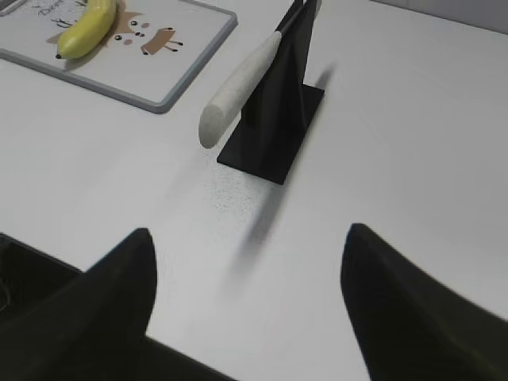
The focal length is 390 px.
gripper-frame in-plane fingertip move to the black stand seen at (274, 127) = 2.9 centimeters right, 5.0 centimeters down
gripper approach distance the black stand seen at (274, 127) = 29.6 centimeters
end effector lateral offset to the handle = 0.6 centimeters left
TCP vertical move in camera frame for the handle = up
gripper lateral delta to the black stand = 2.9 centimeters right
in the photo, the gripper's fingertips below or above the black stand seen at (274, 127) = below
